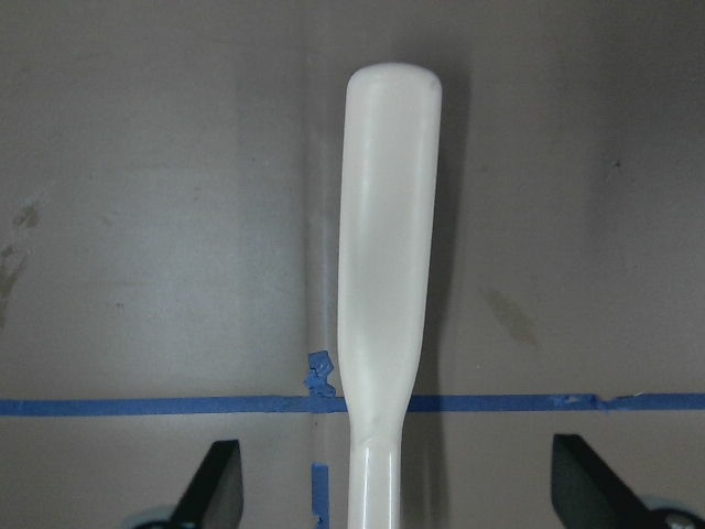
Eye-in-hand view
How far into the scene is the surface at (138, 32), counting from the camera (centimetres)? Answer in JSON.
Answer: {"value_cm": 25.4}
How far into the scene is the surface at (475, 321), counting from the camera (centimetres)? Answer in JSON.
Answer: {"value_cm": 28.4}
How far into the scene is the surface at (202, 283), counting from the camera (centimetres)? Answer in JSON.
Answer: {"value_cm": 28.1}
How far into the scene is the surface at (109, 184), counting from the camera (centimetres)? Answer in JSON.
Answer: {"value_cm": 27.0}
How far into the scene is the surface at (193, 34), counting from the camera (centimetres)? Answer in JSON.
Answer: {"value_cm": 25.5}
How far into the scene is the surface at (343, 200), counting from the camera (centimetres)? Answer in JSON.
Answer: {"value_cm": 22.3}
